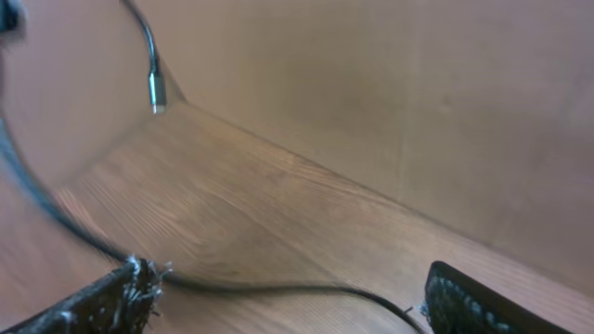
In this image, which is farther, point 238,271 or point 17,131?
point 17,131

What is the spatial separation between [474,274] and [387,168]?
19.1cm

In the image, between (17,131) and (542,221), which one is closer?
(542,221)

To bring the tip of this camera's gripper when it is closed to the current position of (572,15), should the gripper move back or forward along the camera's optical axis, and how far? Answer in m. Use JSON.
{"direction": "forward", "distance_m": 0.117}

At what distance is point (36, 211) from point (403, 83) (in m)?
0.887

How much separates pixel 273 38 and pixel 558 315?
1.703ft

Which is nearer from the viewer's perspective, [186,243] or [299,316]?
[299,316]

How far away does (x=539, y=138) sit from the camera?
286 mm

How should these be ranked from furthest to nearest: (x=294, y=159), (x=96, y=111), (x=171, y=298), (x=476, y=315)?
1. (x=96, y=111)
2. (x=294, y=159)
3. (x=171, y=298)
4. (x=476, y=315)

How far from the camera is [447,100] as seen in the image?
1.058 ft

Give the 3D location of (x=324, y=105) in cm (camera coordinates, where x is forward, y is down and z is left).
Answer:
(47.1, -9.4, -4.7)

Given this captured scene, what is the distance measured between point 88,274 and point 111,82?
0.485 meters

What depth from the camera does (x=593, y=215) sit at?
1.001 feet

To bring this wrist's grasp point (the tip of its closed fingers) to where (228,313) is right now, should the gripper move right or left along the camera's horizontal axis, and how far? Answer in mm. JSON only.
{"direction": "left", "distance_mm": 102}

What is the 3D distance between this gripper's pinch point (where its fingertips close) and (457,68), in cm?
28.4

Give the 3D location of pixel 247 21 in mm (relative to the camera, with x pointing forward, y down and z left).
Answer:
(452, -216, 71)

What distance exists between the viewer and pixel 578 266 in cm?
36.0

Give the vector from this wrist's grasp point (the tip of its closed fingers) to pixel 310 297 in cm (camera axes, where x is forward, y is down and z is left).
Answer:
(35.9, 16.4, -2.5)

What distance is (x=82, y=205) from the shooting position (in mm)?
712

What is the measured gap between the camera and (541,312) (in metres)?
0.375

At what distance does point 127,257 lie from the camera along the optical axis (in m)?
0.581

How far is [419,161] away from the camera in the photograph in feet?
1.368

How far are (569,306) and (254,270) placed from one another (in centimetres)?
42.8

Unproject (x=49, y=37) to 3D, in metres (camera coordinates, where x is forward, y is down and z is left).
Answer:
(0.663, -0.285, 0.544)

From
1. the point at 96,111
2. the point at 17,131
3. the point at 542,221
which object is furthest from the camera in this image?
the point at 96,111

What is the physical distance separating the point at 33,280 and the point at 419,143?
76.2 cm

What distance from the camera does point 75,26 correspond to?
2.248 feet
